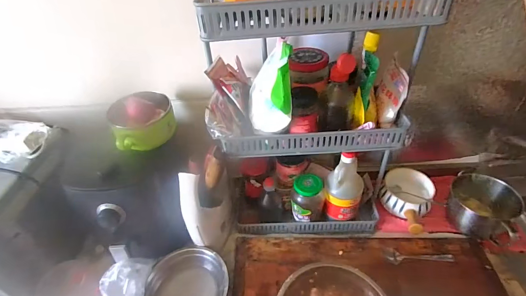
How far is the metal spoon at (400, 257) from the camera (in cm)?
63.1
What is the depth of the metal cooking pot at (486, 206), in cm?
70.1
